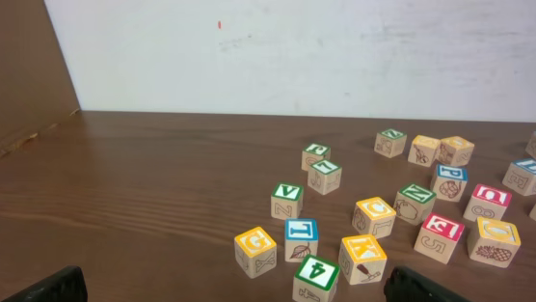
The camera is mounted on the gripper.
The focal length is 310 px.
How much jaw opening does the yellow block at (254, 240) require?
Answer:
It measures about 2.9 cm.
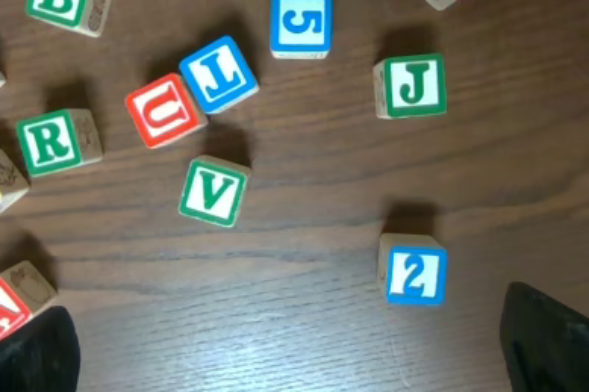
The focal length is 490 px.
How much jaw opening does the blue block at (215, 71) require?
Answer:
It measures about 3.1 cm.
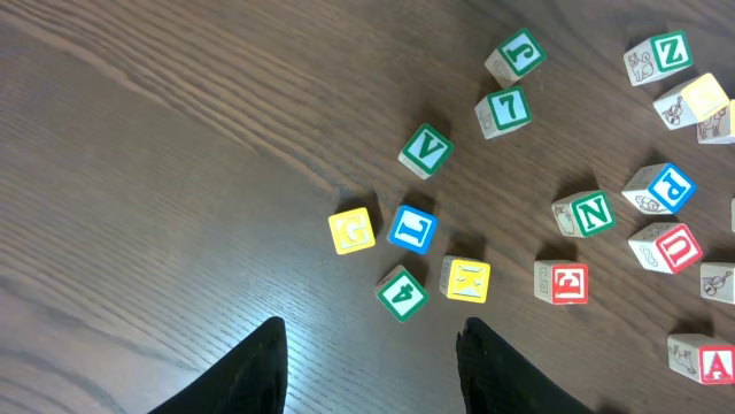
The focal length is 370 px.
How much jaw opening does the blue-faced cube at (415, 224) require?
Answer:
It measures about 3.1 cm.
